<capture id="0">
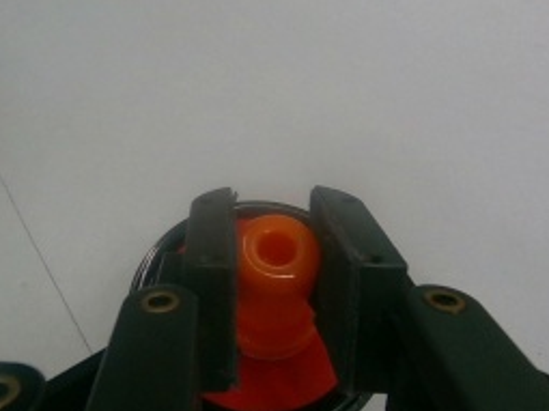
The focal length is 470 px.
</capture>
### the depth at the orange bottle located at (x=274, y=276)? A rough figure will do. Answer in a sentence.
The camera is 9 cm from the orange bottle located at (x=274, y=276).

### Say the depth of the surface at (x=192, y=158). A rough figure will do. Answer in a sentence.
It's about 17 cm away.

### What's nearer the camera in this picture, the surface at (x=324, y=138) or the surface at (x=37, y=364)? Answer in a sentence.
That would be the surface at (x=37, y=364).

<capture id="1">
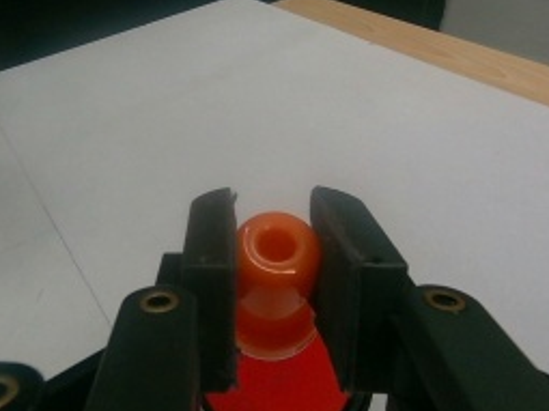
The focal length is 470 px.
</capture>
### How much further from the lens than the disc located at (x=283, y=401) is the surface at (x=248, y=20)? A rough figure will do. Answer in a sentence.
That's about 30 cm.

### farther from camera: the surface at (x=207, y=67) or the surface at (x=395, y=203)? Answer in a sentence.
It would be the surface at (x=207, y=67).

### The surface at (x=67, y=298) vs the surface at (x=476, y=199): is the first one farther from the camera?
No

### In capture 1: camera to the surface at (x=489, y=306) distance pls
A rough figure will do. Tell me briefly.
Looks like 20 cm.

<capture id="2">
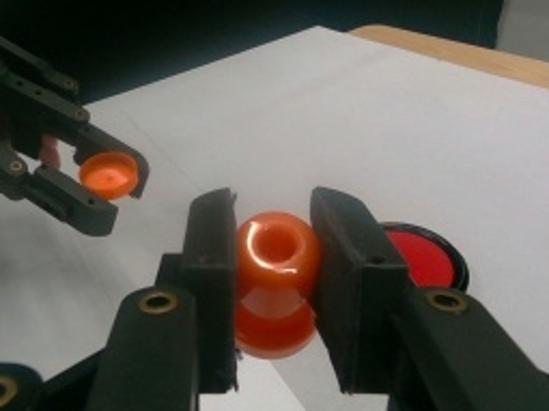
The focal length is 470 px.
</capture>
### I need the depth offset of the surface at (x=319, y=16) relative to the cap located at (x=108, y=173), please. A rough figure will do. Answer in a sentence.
The gap is 70 cm.

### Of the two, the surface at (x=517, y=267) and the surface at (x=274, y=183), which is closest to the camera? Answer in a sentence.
The surface at (x=517, y=267) sits closer.

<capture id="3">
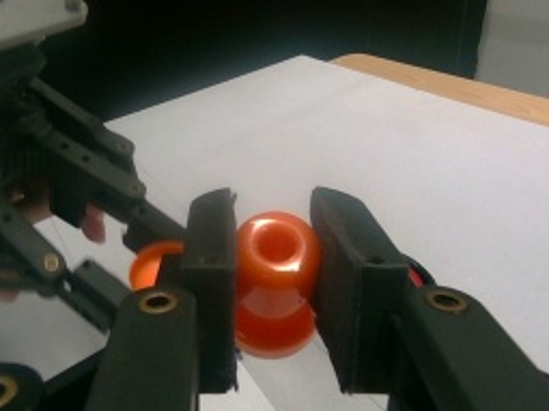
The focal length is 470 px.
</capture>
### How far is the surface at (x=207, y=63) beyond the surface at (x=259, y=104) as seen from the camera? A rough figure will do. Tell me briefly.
28 cm.

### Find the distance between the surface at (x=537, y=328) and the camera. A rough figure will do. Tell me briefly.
Somewhere near 25 cm.

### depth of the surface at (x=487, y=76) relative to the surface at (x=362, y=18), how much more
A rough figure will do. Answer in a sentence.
It's 63 cm farther away.

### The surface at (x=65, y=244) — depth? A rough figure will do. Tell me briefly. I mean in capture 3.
Around 34 cm.

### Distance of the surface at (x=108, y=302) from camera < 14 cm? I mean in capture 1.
No

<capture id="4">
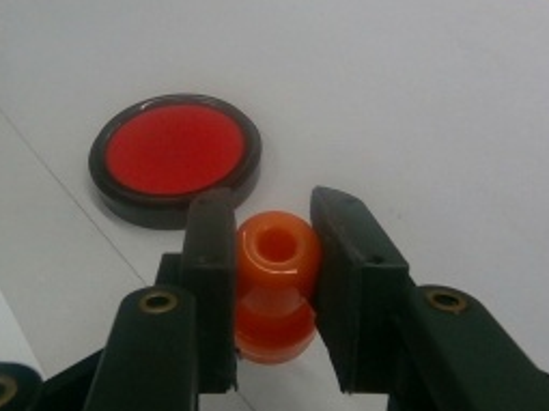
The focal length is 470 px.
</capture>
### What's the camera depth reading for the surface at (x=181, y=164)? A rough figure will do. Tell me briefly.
Roughly 18 cm.

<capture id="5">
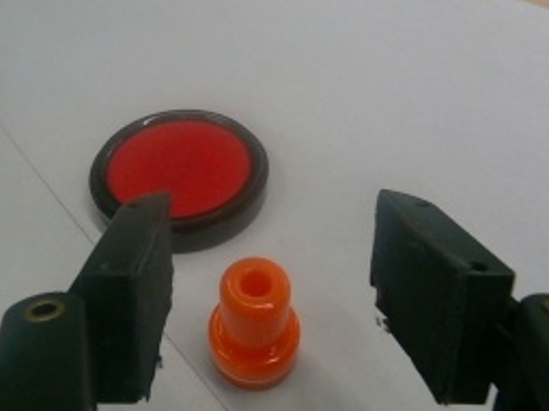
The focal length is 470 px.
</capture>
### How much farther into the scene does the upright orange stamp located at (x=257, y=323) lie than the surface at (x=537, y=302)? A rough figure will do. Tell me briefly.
Around 5 cm deeper.

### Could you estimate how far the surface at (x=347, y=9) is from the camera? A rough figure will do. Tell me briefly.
Depth: 30 cm.

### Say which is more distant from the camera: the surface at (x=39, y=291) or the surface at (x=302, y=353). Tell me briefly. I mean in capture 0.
The surface at (x=39, y=291).

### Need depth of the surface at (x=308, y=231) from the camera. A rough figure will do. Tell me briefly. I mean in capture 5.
About 17 cm.

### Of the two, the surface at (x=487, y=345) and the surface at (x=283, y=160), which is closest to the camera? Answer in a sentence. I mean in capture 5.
Pretty sure it's the surface at (x=487, y=345).

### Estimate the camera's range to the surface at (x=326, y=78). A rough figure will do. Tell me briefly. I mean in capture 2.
48 cm from the camera.

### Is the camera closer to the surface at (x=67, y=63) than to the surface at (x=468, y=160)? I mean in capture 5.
No

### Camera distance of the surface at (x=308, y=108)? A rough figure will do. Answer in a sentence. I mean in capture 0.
That's 19 cm.

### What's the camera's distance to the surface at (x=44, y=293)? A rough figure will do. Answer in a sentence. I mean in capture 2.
The camera is 27 cm from the surface at (x=44, y=293).

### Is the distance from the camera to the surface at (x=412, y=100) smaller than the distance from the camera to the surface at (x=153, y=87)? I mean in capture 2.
Yes

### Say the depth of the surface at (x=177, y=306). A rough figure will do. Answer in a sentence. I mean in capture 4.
The surface at (x=177, y=306) sits about 7 cm away.

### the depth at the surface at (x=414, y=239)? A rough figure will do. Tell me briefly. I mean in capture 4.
Roughly 17 cm from the viewpoint.

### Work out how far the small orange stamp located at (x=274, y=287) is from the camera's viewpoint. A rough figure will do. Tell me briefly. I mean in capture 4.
Depth: 9 cm.

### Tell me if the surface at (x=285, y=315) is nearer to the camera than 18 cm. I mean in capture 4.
Yes

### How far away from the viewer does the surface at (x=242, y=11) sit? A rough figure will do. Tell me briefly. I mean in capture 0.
About 23 cm.

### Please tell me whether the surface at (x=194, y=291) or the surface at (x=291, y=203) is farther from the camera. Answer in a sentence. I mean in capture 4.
It's the surface at (x=291, y=203).

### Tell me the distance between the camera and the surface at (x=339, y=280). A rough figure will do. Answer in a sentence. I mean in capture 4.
Its depth is about 8 cm.

